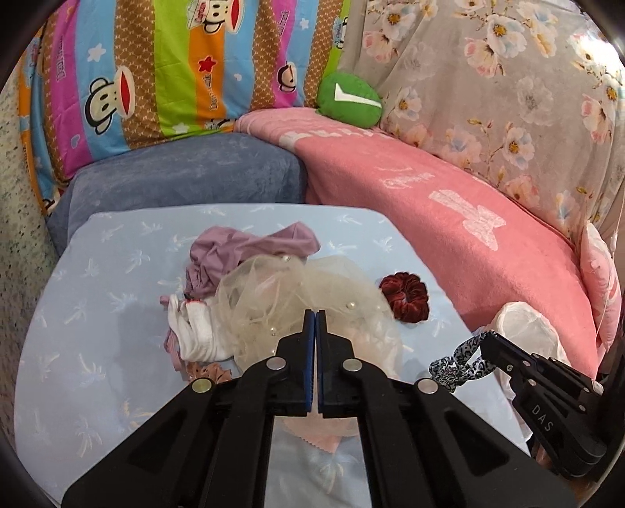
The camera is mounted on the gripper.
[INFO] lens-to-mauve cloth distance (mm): 213
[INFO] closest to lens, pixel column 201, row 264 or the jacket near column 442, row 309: Can't see any jacket
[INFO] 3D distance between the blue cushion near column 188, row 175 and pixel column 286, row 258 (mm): 473
